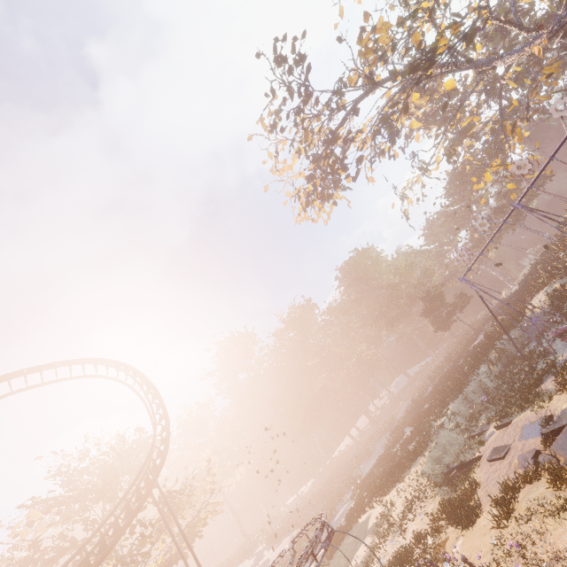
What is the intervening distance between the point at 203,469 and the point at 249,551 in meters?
15.0

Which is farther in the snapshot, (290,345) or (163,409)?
(290,345)

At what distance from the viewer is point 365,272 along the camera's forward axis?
199ft

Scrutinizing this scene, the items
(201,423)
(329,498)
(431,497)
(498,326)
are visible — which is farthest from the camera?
(201,423)

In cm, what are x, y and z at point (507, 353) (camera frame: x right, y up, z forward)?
(1801, -567, 2283)

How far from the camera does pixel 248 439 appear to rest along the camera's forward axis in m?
61.4

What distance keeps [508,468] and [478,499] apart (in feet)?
5.97

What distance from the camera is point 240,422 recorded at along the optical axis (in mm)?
66250

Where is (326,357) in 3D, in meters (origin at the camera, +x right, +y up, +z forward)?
(10.09, -17.37, 66.56)

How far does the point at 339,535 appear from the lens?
2183 centimetres

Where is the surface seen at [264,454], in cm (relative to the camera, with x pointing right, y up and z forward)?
(-421, -3793, 6272)

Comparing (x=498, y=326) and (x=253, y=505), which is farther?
(x=253, y=505)

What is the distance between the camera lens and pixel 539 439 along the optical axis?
11.1 m

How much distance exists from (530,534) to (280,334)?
65477mm

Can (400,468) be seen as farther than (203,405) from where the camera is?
No

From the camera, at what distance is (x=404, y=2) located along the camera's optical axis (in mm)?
21922

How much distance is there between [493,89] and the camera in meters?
34.5

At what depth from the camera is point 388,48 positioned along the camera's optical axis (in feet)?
70.7

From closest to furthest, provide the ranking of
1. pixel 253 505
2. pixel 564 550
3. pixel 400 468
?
pixel 564 550 < pixel 400 468 < pixel 253 505

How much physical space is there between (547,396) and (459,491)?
6088mm

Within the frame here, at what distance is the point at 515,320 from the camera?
23875mm

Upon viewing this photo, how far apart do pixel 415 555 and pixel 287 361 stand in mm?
59916

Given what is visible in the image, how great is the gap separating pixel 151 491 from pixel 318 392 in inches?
2289
